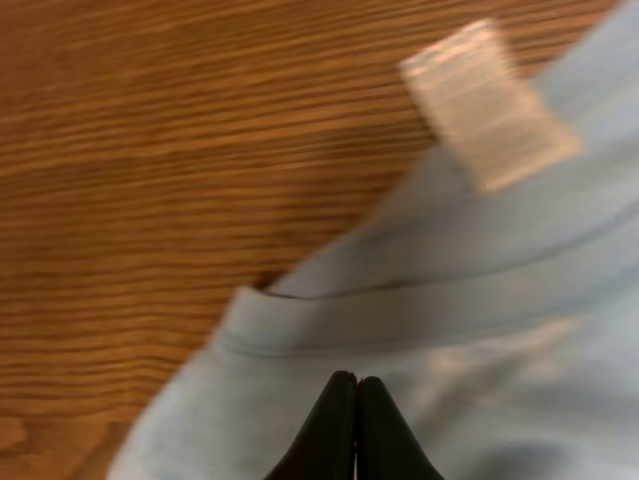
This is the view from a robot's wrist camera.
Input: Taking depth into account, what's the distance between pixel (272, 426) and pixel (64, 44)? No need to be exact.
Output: Best guess: 152 millimeters.
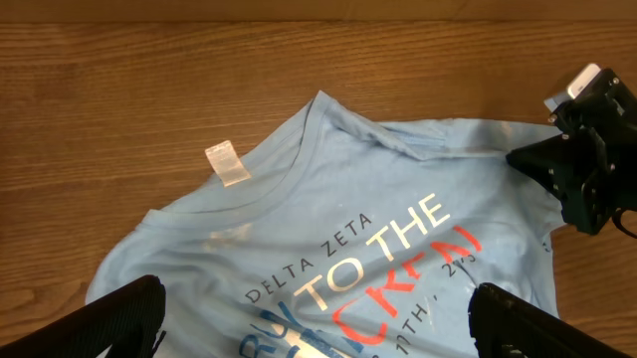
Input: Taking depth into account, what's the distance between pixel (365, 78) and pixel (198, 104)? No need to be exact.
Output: Best guess: 186 millimeters.
